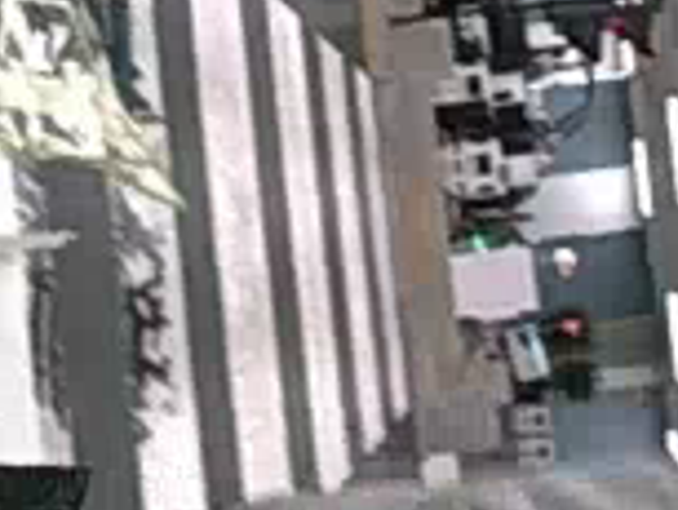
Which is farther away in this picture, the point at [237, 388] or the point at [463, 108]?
point at [463, 108]
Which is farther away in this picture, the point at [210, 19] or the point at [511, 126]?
point at [511, 126]
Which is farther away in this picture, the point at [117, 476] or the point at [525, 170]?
point at [525, 170]
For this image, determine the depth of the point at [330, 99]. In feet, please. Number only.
17.1
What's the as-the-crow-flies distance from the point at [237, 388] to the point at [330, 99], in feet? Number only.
7.6
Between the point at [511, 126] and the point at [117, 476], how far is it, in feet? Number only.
25.5
